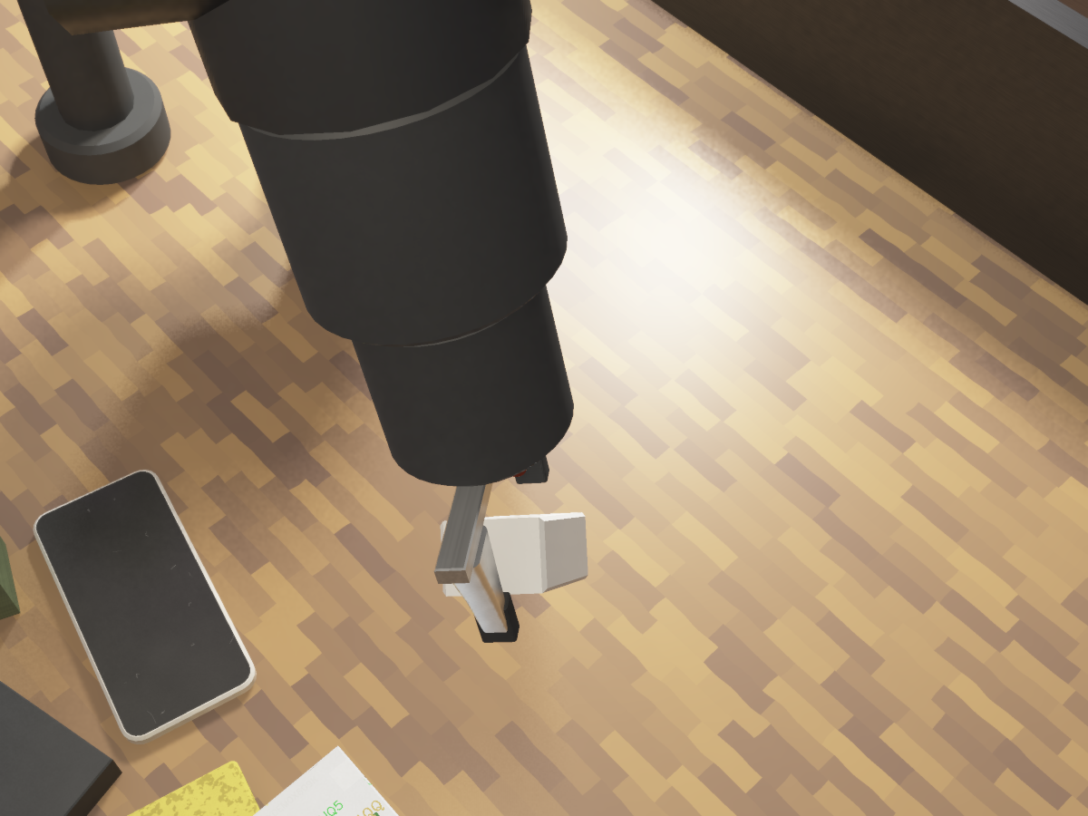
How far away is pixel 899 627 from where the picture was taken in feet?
2.415

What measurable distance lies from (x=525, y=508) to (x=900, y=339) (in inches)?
9.97

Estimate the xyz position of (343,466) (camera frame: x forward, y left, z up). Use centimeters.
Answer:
(78.6, 11.3, -3.3)

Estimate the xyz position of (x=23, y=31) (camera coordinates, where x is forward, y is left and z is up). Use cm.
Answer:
(97.6, 36.4, 26.3)

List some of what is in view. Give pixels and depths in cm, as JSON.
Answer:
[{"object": "phone", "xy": [143, 607], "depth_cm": 72.8}]

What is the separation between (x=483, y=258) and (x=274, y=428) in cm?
48.0

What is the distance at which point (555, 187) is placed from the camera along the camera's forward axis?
0.364 meters

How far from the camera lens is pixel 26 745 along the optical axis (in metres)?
0.674

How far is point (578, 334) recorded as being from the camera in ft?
2.751

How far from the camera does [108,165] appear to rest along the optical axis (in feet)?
2.888

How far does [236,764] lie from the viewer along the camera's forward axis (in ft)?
2.182

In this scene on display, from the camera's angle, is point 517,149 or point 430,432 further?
point 430,432

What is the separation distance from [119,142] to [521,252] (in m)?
0.598

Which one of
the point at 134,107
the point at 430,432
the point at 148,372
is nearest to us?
the point at 430,432

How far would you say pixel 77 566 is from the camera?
0.741 m

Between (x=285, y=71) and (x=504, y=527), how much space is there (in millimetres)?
164

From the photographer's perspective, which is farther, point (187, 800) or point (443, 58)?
point (187, 800)

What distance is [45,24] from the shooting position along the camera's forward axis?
0.805m
